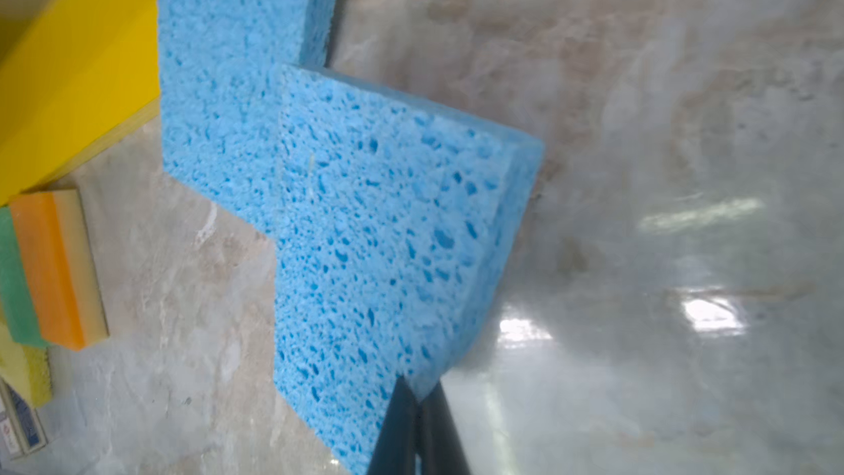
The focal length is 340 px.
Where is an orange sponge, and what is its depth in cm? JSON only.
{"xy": [47, 213], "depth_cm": 25.1}
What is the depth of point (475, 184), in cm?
7.1
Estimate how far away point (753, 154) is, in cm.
9.2
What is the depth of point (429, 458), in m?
0.07
